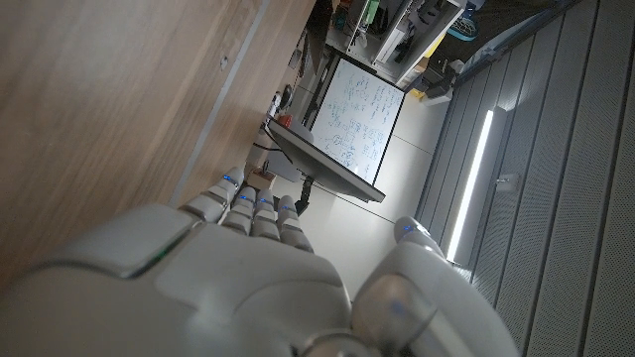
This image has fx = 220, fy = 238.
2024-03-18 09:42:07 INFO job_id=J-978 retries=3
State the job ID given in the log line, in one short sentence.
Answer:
The job ID is J-978.
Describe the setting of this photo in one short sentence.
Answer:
It is an indoor workspace, such as an office or lab, seen with the camera tilted sideways.
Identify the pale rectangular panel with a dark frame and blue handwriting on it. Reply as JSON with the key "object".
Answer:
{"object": "whiteboard"}
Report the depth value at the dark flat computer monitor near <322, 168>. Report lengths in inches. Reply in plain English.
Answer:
It's roughly 23.8 inches from the lens.
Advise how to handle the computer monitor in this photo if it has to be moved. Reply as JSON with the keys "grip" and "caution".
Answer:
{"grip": "hold it by the frame edges or the stand, with steady support", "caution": "avoid pressing on the screen or pulling on any cables"}
